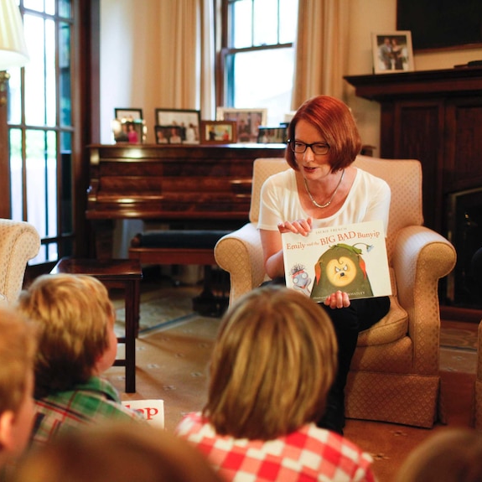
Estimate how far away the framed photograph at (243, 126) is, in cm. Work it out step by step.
Edges: (217, 118), (267, 118)
Physical size ≈ 32.6 cm
Apparent size = 267 − 217 = 50 px
Focal length ≈ 690 px
Depth = focal length × physical size ÷ apparent size = 690 × 32.6 ÷ 50 = 449.9 cm
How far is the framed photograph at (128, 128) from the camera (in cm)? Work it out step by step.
Edges: (112, 129), (146, 129)
Physical size ≈ 21.4 cm
Apparent size = 146 − 112 = 34 px
Depth = focal length × physical size ÷ apparent size = 690 × 21.4 ÷ 34 = 434.3 cm
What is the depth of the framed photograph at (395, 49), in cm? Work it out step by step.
Edges: (395, 31), (394, 72)
Physical size ≈ 24.2 cm
Apparent size = √((395 − 394)² + (72 − 31)²) = 41 px
Depth = focal length × physical size ÷ apparent size = 690 × 24.2 ÷ 41 = 407.3 cm
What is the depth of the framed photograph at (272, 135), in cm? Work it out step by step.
Edges: (257, 135), (287, 135)
Physical size ≈ 17.7 cm
Apparent size = 287 − 257 = 30 px
Depth = focal length × physical size ÷ apparent size = 690 × 17.7 ÷ 30 = 407.1 cm
